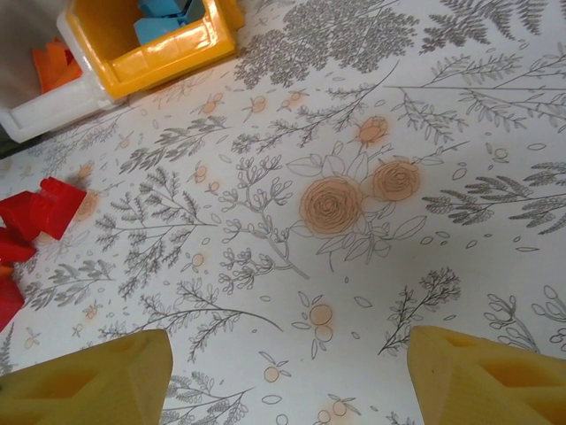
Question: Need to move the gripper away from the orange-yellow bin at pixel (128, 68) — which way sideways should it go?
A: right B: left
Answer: A: right

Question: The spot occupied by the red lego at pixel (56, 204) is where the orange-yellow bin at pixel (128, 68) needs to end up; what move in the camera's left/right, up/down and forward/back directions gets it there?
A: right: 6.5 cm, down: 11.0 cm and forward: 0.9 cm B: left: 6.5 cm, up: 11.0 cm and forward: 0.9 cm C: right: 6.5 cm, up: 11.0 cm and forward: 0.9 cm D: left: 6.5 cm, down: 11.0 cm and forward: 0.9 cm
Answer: D: left: 6.5 cm, down: 11.0 cm and forward: 0.9 cm

